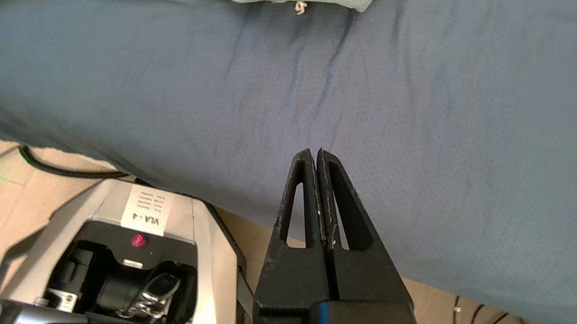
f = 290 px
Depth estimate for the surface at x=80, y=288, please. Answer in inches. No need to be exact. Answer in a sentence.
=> The surface at x=80, y=288 sits about 27 inches away.
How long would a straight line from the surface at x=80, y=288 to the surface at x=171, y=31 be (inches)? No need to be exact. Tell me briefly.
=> Looks like 25 inches.
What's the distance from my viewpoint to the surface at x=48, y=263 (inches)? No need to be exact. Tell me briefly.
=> Somewhere near 26 inches.
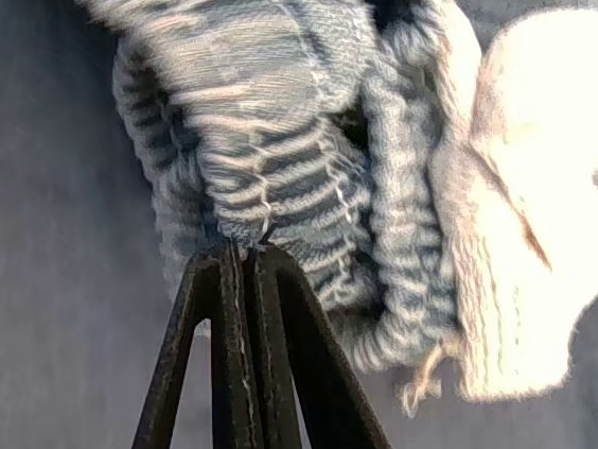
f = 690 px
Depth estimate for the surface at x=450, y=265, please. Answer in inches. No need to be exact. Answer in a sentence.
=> The surface at x=450, y=265 sits about 6 inches away.
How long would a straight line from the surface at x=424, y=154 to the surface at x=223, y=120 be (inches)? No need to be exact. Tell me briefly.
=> Looks like 2 inches.
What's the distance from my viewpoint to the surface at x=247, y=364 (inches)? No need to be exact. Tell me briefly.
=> Somewhere near 4 inches.
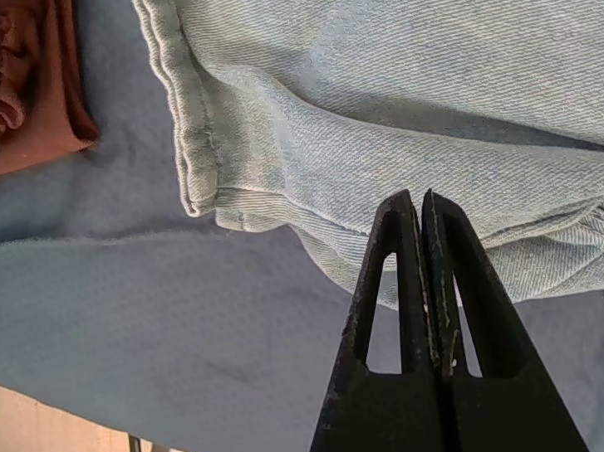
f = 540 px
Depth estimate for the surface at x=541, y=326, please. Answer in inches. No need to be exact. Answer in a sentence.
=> The surface at x=541, y=326 sits about 11 inches away.
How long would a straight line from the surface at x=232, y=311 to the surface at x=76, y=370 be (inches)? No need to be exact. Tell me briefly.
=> Looks like 6 inches.
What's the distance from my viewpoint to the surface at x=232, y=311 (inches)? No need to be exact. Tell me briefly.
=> Somewhere near 14 inches.
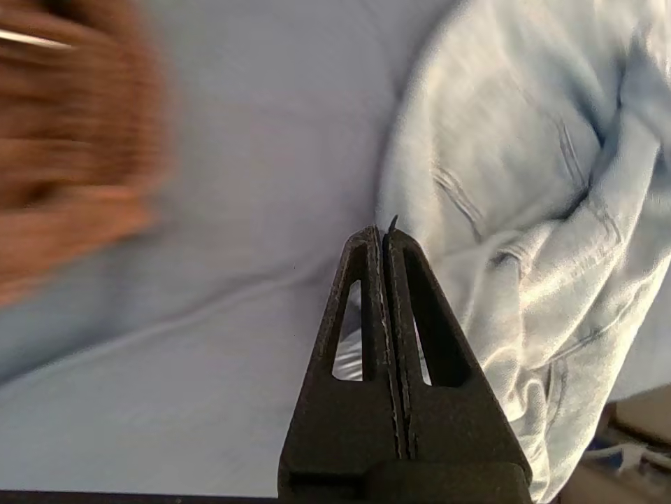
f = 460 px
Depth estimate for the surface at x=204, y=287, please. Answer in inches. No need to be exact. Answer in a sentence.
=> The surface at x=204, y=287 sits about 11 inches away.
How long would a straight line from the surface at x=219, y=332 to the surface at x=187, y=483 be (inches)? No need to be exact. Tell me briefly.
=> Looks like 4 inches.
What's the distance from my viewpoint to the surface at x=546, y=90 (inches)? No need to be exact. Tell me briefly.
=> Somewhere near 13 inches.
